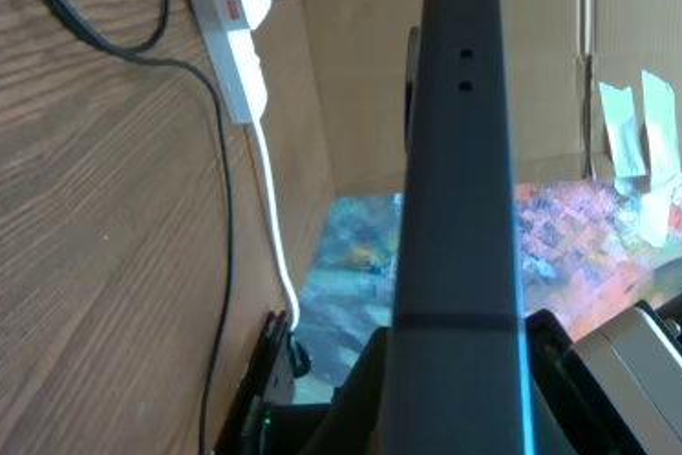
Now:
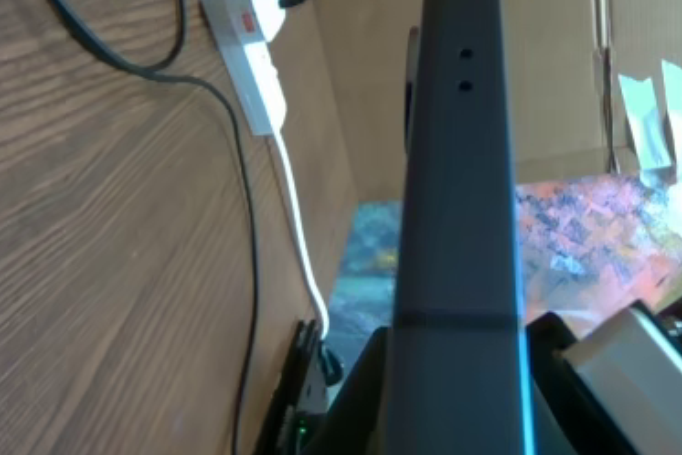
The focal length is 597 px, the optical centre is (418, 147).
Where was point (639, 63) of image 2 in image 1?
[619, 71]
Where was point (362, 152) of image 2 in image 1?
[342, 145]
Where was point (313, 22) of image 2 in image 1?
[299, 13]
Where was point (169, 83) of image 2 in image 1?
[150, 65]
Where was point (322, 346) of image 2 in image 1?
[291, 337]
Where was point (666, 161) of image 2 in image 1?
[641, 170]
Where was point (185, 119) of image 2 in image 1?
[164, 103]
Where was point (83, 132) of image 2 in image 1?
[59, 111]
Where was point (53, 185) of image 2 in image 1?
[26, 163]
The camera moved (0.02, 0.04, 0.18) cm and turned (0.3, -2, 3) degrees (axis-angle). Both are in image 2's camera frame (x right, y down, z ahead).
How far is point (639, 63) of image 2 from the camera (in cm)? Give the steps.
In image 1: (619, 71)
Lens distortion: small
With the camera's turn undone = (619, 71) rotated by (-0.3, 2, -3) degrees = (638, 62)
Disparity in x = 638 − 639 = -1 px, too small to triangulate
Depth ≈ 93.6 cm
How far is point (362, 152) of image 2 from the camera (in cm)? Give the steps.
In image 1: (342, 145)
Lens distortion: small
With the camera's turn undone = (342, 145) rotated by (-0.3, 2, -3) degrees = (363, 152)
Disparity in x = 363 − 362 = 1 px, too small to triangulate
Depth ≈ 100.8 cm
